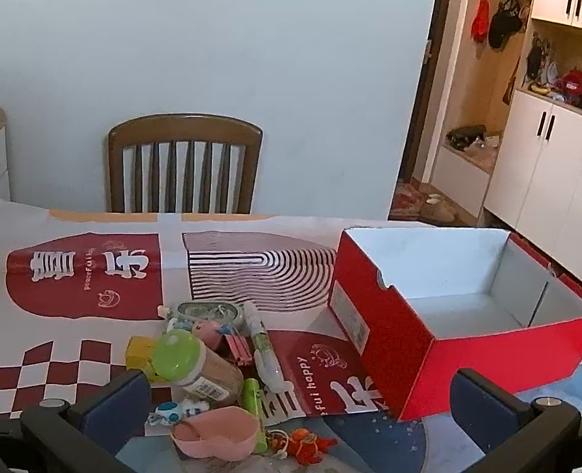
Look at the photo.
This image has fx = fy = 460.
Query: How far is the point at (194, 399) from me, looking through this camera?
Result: 15.5 inches.
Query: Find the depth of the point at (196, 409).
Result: 15.1 inches.
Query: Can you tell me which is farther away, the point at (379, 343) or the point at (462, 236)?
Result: The point at (462, 236).
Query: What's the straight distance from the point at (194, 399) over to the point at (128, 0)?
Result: 44.3 inches.
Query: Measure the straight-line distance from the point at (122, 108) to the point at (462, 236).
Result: 40.2 inches.
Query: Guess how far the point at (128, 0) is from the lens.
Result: 43.5 inches.
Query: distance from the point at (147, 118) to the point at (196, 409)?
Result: 39.5 inches.
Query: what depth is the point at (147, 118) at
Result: 47.7 inches.
